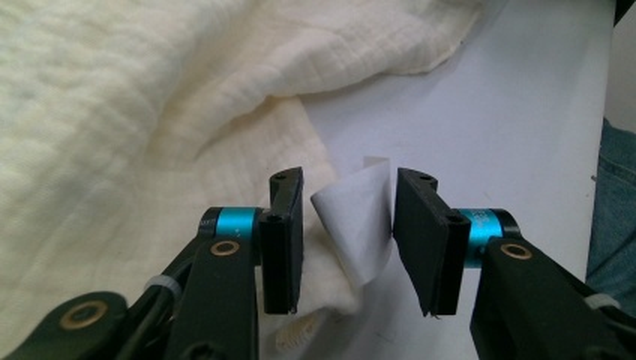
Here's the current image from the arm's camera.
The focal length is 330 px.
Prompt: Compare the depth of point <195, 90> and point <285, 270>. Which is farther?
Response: point <195, 90>

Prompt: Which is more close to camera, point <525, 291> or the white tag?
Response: point <525, 291>

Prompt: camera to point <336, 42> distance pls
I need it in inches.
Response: 6.0

